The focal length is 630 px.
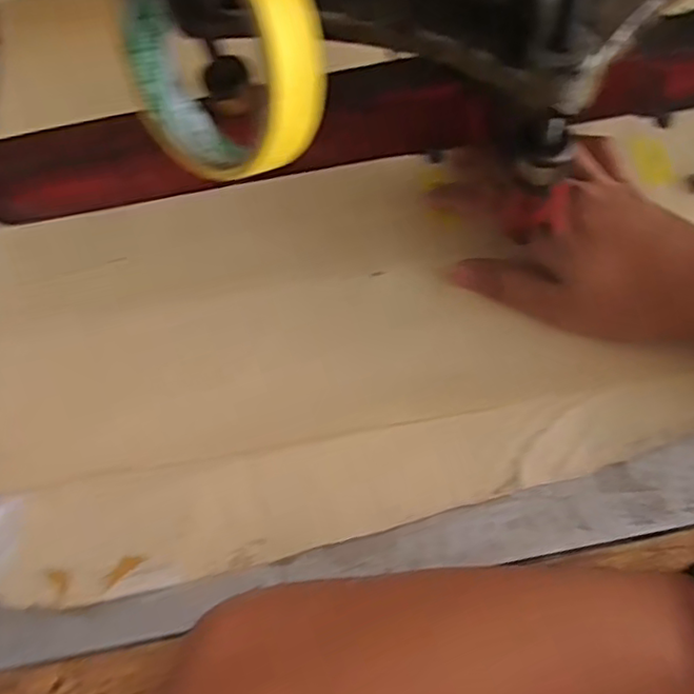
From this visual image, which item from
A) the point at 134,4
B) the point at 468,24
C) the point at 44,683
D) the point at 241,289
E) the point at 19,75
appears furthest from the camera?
the point at 19,75

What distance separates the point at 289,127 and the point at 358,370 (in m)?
0.14

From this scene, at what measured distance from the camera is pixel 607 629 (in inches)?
8.78

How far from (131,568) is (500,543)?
168 millimetres

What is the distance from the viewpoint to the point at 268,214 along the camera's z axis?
37.7 centimetres

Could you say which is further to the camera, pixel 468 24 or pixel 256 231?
pixel 256 231

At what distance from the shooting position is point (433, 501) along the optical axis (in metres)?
0.29

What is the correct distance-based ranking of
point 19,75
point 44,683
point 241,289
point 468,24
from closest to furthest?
point 468,24 → point 44,683 → point 241,289 → point 19,75

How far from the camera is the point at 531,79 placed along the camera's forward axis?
0.20 meters

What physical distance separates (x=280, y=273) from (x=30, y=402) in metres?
0.14

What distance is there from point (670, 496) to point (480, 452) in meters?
0.09

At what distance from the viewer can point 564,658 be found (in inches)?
8.78

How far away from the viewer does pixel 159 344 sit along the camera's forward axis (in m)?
0.36

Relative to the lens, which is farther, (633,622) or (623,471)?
(623,471)

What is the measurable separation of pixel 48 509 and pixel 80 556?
31 mm

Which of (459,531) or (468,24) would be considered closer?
(468,24)

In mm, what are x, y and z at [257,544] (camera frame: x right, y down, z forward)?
(-39, 92, 302)

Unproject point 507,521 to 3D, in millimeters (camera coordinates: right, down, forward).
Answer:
(75, 81, 281)

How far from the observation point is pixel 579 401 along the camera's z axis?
29.9 centimetres

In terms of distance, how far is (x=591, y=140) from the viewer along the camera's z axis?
334 millimetres

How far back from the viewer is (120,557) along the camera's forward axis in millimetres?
309

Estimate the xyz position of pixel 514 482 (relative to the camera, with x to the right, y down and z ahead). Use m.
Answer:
(0.080, 0.064, 0.287)

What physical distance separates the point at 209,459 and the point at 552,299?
18.8 centimetres
